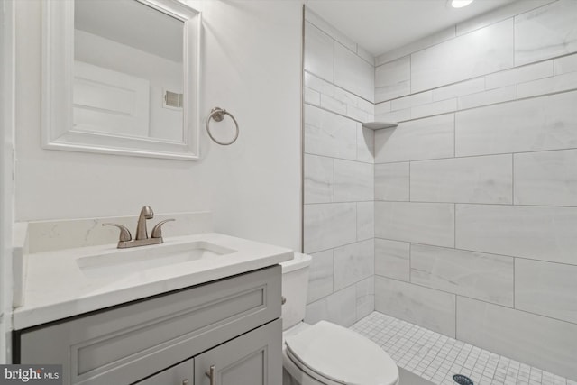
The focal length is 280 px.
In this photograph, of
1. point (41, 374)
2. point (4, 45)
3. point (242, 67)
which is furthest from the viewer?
point (242, 67)

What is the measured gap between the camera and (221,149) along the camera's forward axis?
1.39 meters

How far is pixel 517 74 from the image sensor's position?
1.78 m

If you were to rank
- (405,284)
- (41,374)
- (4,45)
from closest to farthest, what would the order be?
(4,45)
(41,374)
(405,284)

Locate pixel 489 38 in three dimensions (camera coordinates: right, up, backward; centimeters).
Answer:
(138, 105, -189)

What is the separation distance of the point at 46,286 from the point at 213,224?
790mm

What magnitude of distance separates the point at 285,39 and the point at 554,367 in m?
2.57

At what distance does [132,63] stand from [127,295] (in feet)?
3.21

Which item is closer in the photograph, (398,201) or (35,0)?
(35,0)

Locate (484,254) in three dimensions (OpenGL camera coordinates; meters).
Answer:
(1.35, -0.43, -1.90)

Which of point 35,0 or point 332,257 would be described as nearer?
point 35,0

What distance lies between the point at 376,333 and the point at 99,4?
249 cm

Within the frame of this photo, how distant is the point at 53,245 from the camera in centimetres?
92

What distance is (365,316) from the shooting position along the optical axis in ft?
7.72

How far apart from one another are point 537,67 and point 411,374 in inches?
79.9

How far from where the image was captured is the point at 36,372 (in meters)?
0.47

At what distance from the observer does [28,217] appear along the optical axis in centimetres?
90

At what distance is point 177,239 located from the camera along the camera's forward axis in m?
1.16

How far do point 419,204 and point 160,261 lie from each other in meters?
1.93

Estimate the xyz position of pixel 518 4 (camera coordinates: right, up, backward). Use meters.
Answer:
(1.47, 1.20, -1.76)

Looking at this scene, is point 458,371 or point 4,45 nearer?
point 4,45

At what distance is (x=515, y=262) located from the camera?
178 cm

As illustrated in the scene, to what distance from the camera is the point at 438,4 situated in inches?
71.4
